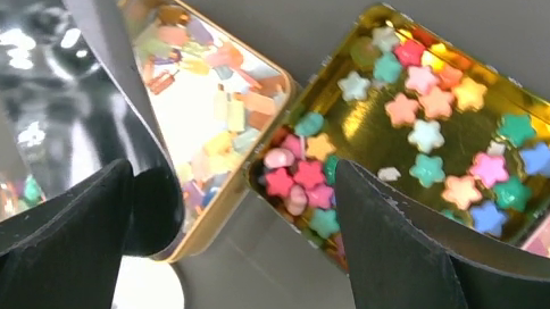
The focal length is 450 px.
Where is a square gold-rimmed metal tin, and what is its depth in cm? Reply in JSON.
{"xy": [191, 91], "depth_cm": 41.3}
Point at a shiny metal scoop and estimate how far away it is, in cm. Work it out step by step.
Location: (61, 65)
Endpoints: (12, 131), (143, 84)
Span in the image = sqrt((143 - 12)^2 + (131 - 84)^2) = 139 px
Physical span ≈ 5.0 cm
Distance from the camera = focal length * physical span / span in the image = 450 * 5.0 / 139 = 16.2 cm
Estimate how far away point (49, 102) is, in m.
0.152
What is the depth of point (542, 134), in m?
0.305
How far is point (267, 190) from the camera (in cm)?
34.9
